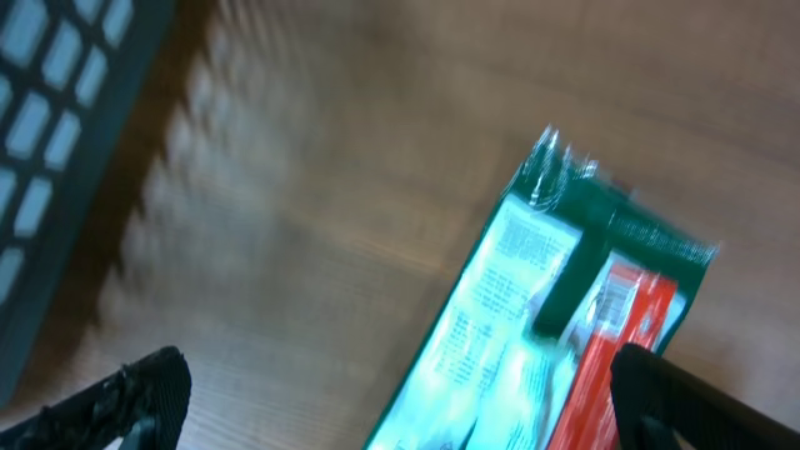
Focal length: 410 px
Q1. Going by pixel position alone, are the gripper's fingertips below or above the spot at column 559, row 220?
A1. below

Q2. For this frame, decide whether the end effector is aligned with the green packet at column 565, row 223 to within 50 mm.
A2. no

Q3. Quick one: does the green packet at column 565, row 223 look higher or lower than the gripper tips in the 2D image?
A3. higher

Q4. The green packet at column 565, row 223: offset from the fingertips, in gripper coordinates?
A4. 100 mm to the right, 35 mm down, 155 mm forward

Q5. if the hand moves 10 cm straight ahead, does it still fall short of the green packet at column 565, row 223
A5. yes

